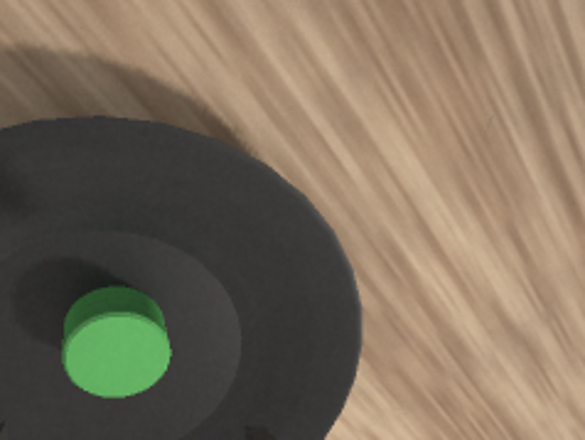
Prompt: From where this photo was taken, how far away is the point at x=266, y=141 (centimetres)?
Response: 21.6 centimetres.

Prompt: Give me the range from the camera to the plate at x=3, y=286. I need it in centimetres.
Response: 19.8 centimetres.

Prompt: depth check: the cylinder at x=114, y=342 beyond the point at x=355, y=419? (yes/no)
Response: No.

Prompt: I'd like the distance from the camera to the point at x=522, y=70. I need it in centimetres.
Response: 23.9 centimetres.

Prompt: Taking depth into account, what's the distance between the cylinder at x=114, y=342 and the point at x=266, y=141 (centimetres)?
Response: 9.5 centimetres.

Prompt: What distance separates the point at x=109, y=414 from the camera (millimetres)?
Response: 240 millimetres.

